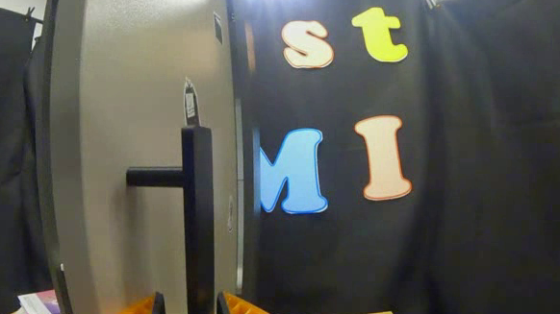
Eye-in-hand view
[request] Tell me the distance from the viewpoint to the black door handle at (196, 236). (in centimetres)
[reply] Its depth is about 12 cm.
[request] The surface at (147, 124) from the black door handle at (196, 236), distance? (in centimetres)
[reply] roughly 7 cm
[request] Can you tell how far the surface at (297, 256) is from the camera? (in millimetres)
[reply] 865 mm from the camera.
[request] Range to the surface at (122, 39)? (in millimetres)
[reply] It's roughly 126 mm from the lens.
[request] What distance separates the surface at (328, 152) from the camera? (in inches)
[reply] I'd estimate 36 in.
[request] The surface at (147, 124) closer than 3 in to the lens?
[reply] No
